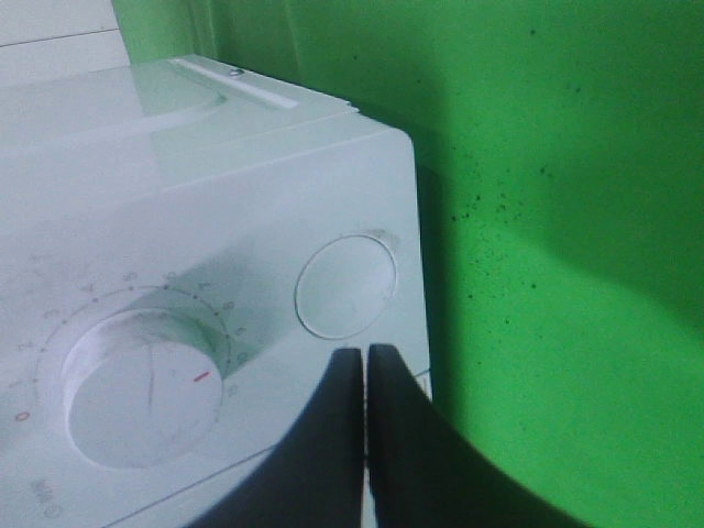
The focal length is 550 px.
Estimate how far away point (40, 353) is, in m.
0.132
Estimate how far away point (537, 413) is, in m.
0.170
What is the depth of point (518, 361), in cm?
17.3
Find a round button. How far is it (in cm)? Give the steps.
Pixel: (344, 287)
Endpoints: (316, 334), (375, 237)
Apparent size = √((375 − 316)² + (334 − 237)²) = 114 px
Real size ≈ 3.5 cm
Distance = focal length × real size ÷ apparent size = 550 × 3.5 ÷ 114 = 16.9 cm
